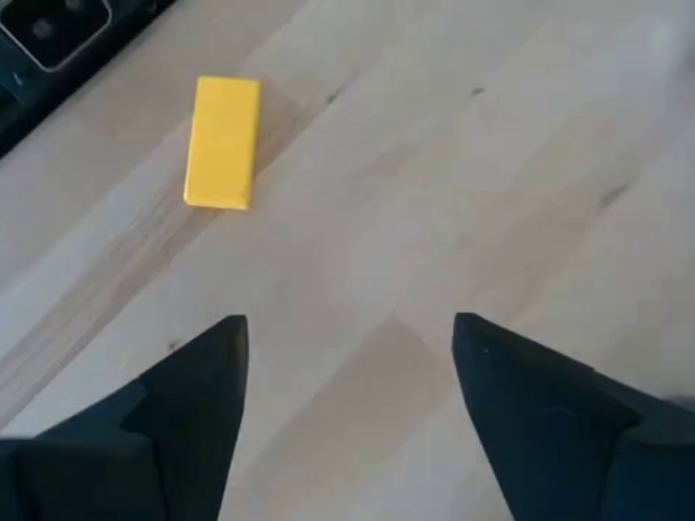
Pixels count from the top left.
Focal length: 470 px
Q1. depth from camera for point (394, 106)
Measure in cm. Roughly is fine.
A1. approx. 25 centimeters

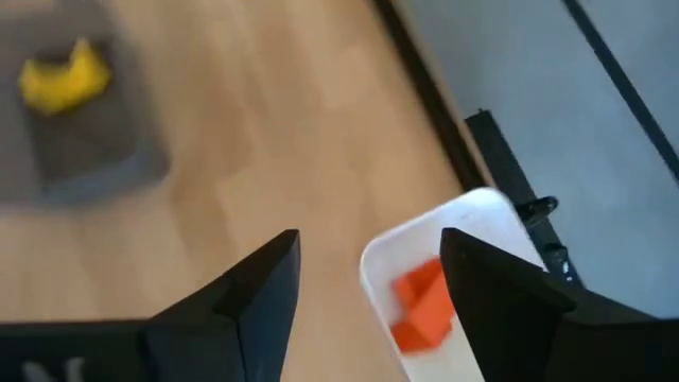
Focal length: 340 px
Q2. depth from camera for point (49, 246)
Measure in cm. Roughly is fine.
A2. approx. 33 centimeters

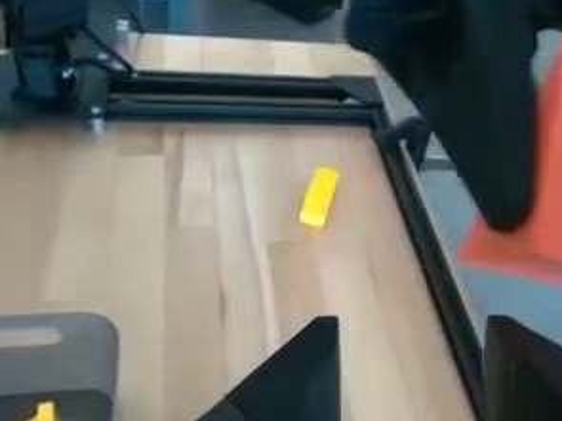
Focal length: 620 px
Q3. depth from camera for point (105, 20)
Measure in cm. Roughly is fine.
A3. approx. 79 centimeters

